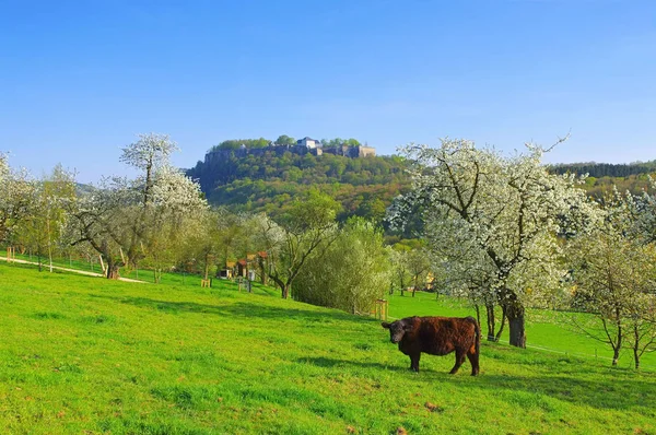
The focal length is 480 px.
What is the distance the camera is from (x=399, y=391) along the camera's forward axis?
13.0 metres

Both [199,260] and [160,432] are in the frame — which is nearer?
[160,432]

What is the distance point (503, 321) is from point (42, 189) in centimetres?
4135

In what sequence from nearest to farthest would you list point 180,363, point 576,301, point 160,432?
point 160,432 → point 180,363 → point 576,301

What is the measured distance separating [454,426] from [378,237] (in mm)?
37168

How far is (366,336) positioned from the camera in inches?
874

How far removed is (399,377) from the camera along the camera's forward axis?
47.6 ft

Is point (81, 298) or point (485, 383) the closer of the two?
point (485, 383)

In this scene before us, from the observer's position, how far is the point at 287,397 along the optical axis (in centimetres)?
1120

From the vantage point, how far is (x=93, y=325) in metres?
17.8

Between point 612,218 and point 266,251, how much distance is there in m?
43.2

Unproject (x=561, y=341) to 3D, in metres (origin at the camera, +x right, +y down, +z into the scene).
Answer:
(28.61, 15.21, 58.66)

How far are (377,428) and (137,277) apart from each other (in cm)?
5442

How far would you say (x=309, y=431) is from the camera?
925cm

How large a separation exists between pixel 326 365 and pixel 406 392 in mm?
3158

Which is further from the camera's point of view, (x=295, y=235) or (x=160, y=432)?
(x=295, y=235)

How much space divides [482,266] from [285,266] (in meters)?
32.2

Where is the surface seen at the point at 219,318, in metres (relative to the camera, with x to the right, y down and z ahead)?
(-5.39, 5.01, 23.70)

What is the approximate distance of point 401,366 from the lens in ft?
53.0

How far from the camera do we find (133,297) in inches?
1083

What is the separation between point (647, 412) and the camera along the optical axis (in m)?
14.1

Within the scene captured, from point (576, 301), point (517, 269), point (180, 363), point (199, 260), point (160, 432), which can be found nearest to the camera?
point (160, 432)

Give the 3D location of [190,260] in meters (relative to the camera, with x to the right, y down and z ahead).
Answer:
(-19.89, 6.26, 69.38)
